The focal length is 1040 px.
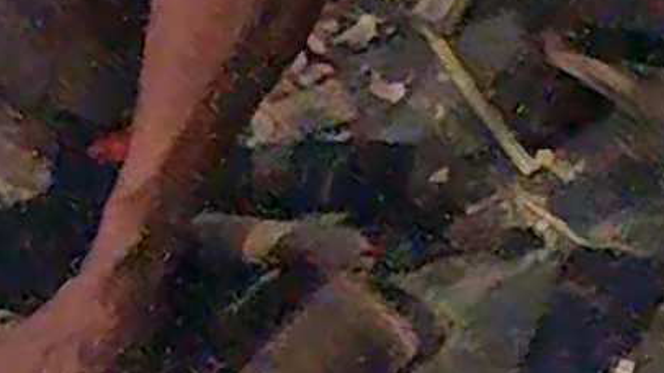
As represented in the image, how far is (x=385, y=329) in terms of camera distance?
2.019 feet

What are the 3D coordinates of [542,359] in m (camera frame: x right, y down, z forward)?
(0.122, 0.100, 0.600)

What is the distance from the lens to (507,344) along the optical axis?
0.606m

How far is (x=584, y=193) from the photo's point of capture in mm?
647

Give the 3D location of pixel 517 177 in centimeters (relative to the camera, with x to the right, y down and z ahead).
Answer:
(11.8, -0.6, 66.2)

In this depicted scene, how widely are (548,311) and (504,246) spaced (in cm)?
5.1

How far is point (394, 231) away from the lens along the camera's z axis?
0.654m

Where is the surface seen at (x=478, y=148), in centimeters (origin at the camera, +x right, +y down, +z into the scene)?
(9.5, -2.5, 67.5)

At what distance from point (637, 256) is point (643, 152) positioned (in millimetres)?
67

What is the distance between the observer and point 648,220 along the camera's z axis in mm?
627

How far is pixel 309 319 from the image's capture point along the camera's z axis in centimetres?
62.1

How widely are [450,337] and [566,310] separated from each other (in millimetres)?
70

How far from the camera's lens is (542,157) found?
664 mm

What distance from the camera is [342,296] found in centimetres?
62.6

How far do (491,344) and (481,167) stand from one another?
0.122 meters

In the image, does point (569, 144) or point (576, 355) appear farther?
point (569, 144)

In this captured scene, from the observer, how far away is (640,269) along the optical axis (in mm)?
617

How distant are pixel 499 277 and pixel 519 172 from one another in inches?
2.93
